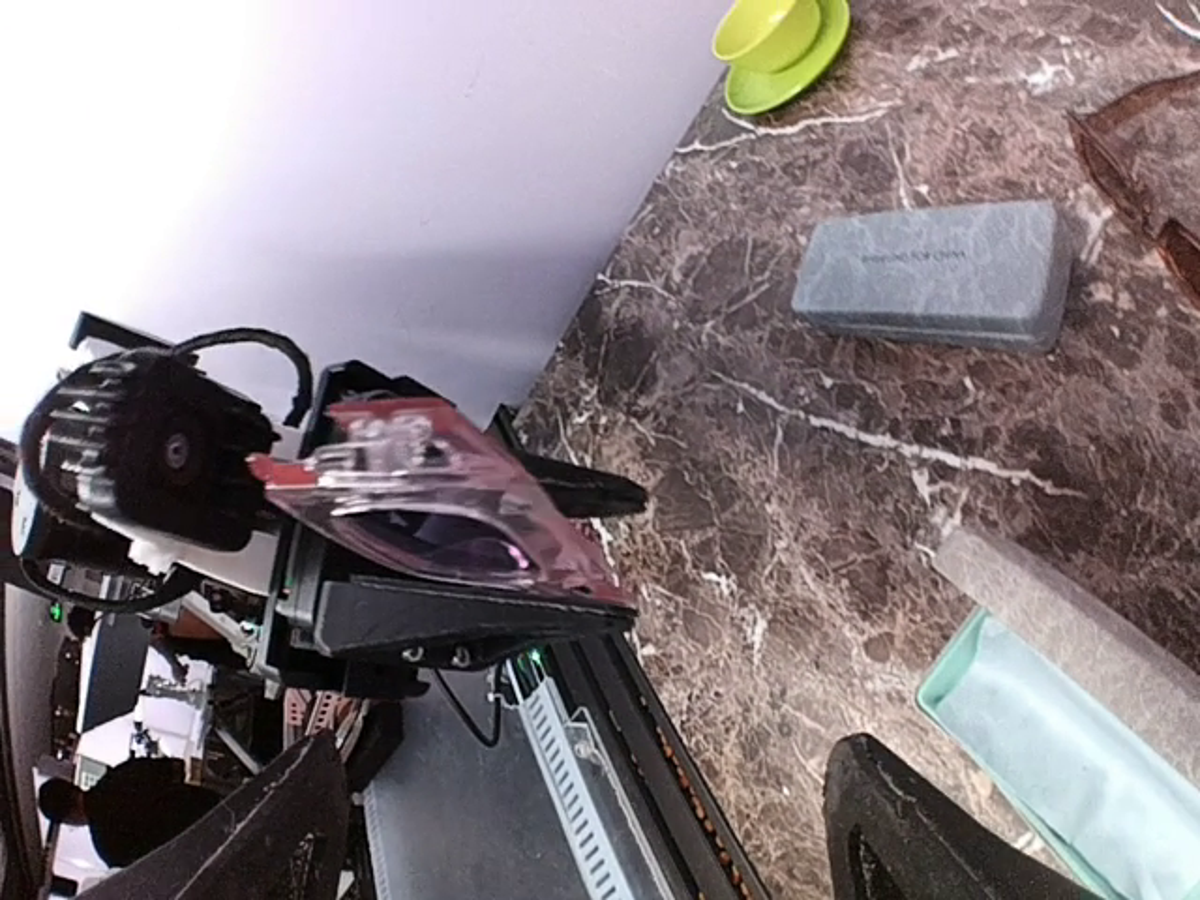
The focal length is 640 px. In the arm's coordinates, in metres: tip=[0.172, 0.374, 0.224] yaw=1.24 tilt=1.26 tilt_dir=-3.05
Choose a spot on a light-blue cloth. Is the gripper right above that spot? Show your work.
Light-blue cloth: pixel (1052, 769)
Where the gripper would land: (999, 764)
Gap right in the picture ≈ 0.022 m
Gap up in the picture ≈ -0.008 m
Picture right, in the arm's axes = (cos(yaw), sin(yaw)) = (cos(1.24), sin(1.24)) = (0.325, 0.946)
Picture up, in the arm's axes = (-sin(yaw), cos(yaw)) = (-0.946, 0.325)
Move = gap right · picture right + gap up · picture up = 0.022 · (0.325, 0.946) + (-0.008) · (-0.946, 0.325) = (0.015, 0.018) m
New position = tip + move = (0.172, 0.374) + (0.015, 0.018) = (0.187, 0.392) m
Distance to move = √(0.015² + 0.018²) = 0.023 m
Lined up (within 0.02 m)? 0.023 ≥ 0.02, so no
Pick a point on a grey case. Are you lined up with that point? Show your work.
Grey case: pixel (972, 276)
Where the gripper would land: (999, 764)
Gap right in the picture ≈ 0.065 m, after correcting for the viewing angle (in raw pixels, the point is left of the landing spot)
Gap up in the picture ≈ 0.204 m
Picture right, in the arm's axes = (cos(yaw), sin(yaw)) = (cos(1.24), sin(1.24)) = (0.325, 0.946)
Picture up, in the arm's axes = (-sin(yaw), cos(yaw)) = (-0.946, 0.325)
Move = gap right · picture right + gap up · picture up = 0.065 · (0.325, 0.946) + 0.204 · (-0.946, 0.325) = (-0.172, 0.128) m
New position = tip + move = (0.172, 0.374) + (-0.172, 0.128) = (0.000, 0.502) m
Distance to move = √((-0.172)² + 0.128²) = 0.214 m
Lined up (within 0.02 m)? 0.214 ≥ 0.02, so no
